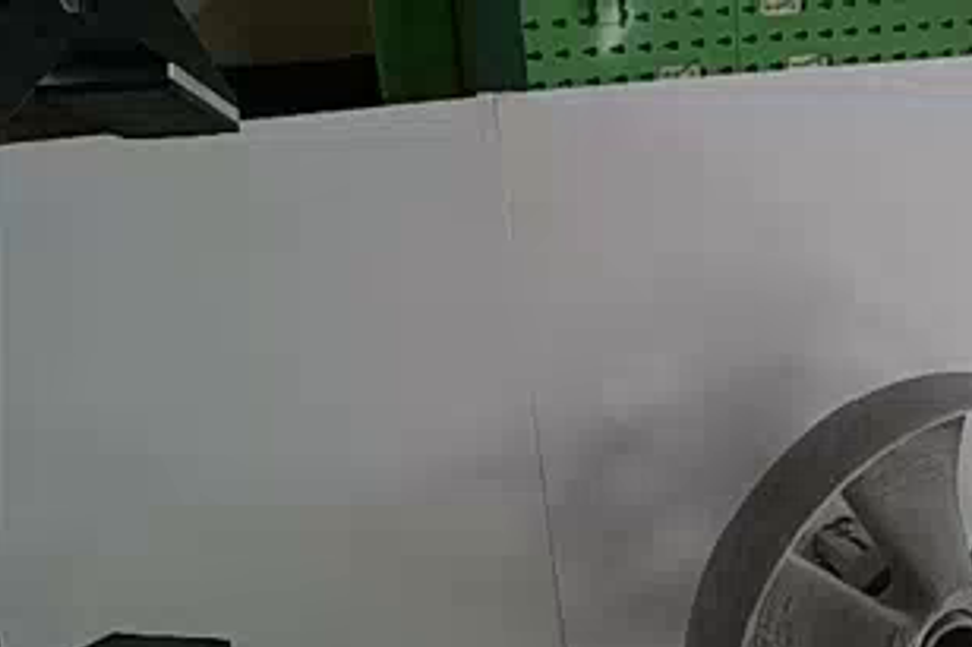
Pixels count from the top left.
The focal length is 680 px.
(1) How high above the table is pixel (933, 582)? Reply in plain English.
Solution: Pixel (933, 582) is 11.3 centimetres above the table.
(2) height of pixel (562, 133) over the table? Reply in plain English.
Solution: Measured up from the table, pixel (562, 133) is at 0.0 centimetres.
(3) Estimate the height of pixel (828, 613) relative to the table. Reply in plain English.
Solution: Pixel (828, 613) is 11.7 centimetres above the table.
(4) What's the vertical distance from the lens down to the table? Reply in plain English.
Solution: The lens's height over the table is 40.0 centimetres.
